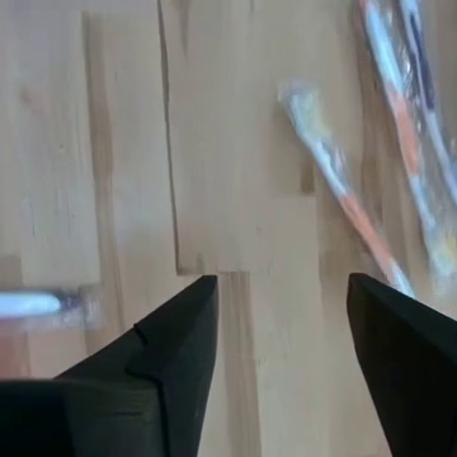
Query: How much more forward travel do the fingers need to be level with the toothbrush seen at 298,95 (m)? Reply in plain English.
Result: That'd be 0.163 m.
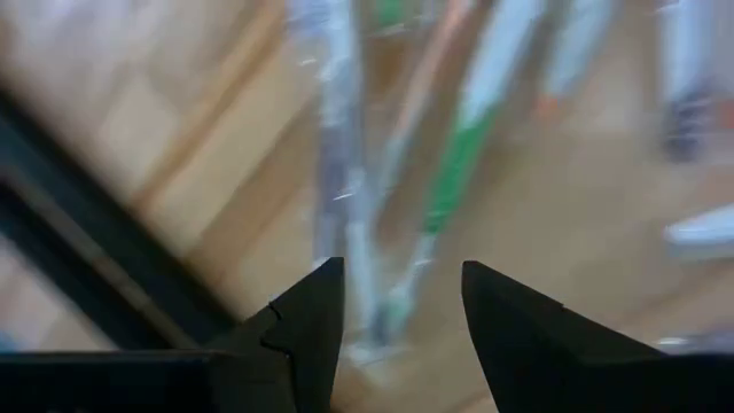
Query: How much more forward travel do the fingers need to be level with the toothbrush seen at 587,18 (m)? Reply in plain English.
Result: That'd be 0.040 m.
